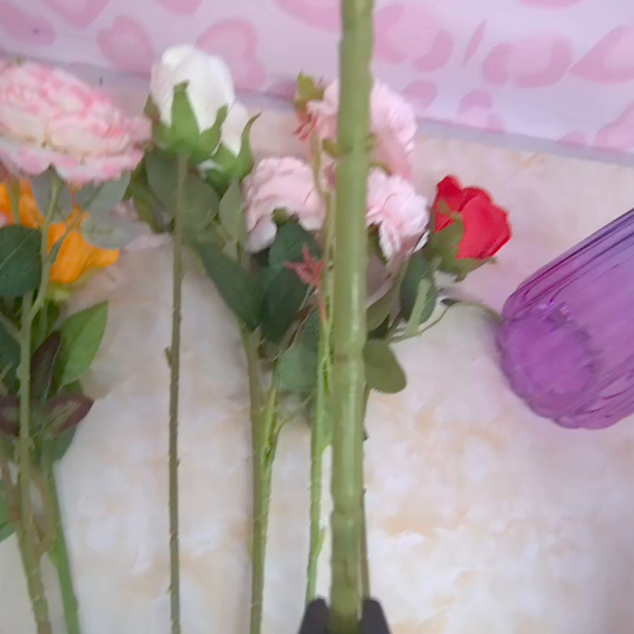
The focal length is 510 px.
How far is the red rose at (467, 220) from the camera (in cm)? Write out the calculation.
True size ≈ 5.9 cm
Endpoints: (438, 189), (497, 251)
Size in the image = √((497 − 438)² + (251 − 189)²) = 86 px
Distance from the camera = focal length × true size ÷ size in the image = 510 × 5.9 ÷ 86 = 35.0 cm
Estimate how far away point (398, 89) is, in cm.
43.9
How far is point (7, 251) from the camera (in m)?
0.253
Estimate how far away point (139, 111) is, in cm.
38.2
